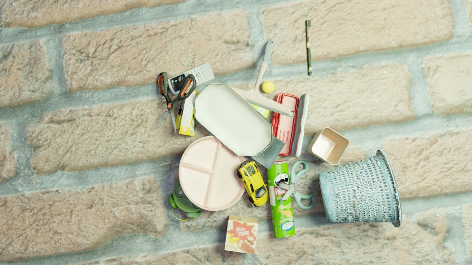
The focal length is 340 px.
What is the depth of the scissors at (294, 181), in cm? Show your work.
Edge pixels: (302, 160), (302, 208)
Physical span across the view ≈ 15.2 cm
Span in pixels = 208 - 160 = 48 px
Distance = focal length × physical span / span in pixels = 340 × 15.2 / 48 = 107.7 cm
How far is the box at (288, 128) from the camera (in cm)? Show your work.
Edge pixels: (293, 95), (283, 156)
Physical span across the view ≈ 19.4 cm
Span in pixels = √((293 - 283)² + (156 - 95)²) = 62 px
Distance = focal length × physical span / span in pixels = 340 × 19.4 / 62 = 106.4 cm
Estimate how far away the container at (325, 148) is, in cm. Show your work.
Edge pixels: (313, 137), (343, 154)
Physical span across the view ≈ 10.7 cm
Span in pixels = √((343 - 313)² + (154 - 137)²) = 34 px
Distance = focal length × physical span / span in pixels = 340 × 10.7 / 34 = 107.0 cm
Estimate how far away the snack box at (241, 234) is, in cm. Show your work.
Edge pixels: (244, 217), (239, 252)
Physical span across the view ≈ 11.1 cm
Span in pixels = √((244 - 239)² + (252 - 217)²) = 35 px
Distance = focal length × physical span / span in pixels = 340 × 11.1 / 35 = 107.8 cm
